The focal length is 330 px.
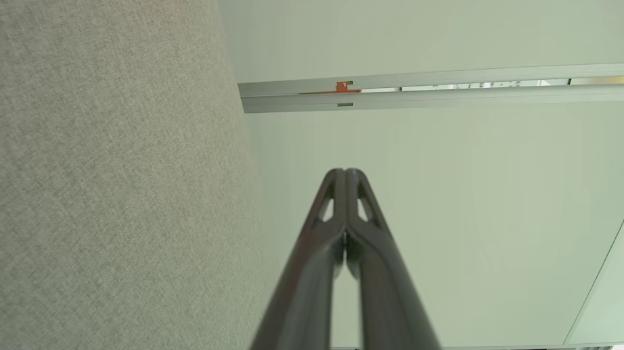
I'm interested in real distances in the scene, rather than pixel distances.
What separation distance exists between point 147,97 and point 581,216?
3.282ft

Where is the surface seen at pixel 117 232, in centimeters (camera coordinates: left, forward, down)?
(11.6, 20.4, 3.4)

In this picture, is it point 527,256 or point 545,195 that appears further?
point 527,256

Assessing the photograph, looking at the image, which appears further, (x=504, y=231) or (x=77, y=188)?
(x=504, y=231)

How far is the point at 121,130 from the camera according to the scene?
0.678 ft

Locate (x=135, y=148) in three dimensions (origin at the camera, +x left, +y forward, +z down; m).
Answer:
(0.113, 0.218, -0.017)

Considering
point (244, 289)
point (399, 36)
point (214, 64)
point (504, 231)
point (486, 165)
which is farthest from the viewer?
point (504, 231)

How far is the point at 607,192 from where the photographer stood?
75.5 centimetres

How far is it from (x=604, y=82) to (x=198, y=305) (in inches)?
32.18

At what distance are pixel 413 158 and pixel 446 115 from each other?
0.409 ft

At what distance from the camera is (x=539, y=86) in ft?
2.11

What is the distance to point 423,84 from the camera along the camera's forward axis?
2.247ft

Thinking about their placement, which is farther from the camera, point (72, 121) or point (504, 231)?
point (504, 231)

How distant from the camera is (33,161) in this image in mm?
156

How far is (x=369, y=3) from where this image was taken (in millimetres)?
620

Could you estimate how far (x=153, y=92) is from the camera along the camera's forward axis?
0.779 ft

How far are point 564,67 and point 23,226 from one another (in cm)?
82.7

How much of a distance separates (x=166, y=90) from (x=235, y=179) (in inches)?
5.80

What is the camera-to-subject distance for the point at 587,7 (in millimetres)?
553

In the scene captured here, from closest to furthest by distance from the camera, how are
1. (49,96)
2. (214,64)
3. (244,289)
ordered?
(49,96)
(214,64)
(244,289)

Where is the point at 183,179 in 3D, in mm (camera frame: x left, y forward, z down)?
(102, 270, 3)

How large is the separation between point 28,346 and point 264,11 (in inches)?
25.29

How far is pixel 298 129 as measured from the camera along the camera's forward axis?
77.2 cm
